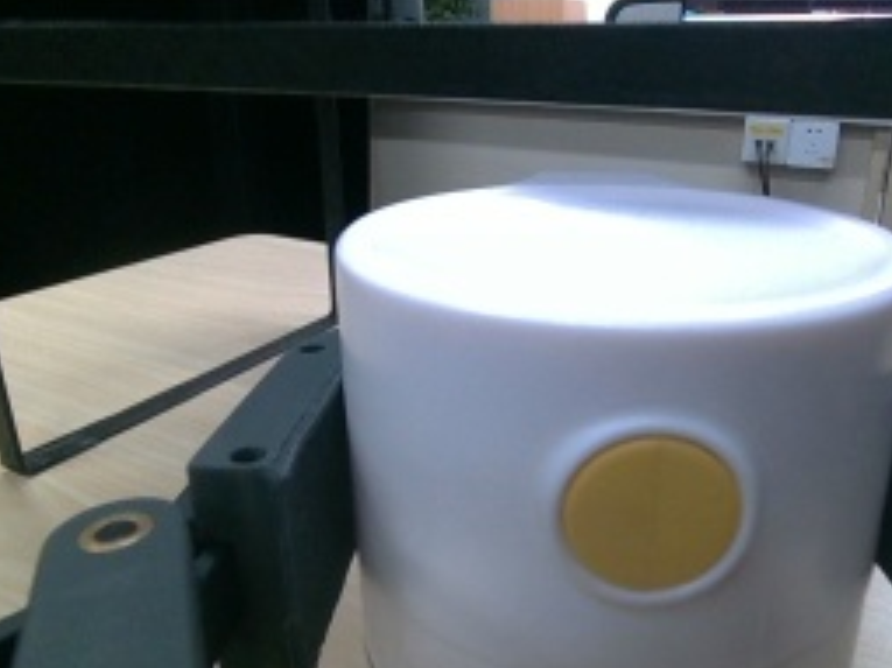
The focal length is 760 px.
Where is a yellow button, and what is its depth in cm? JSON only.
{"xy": [652, 508], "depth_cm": 6.4}
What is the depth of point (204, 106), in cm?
152.1
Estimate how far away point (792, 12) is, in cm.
174.2
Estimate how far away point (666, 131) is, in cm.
160.6
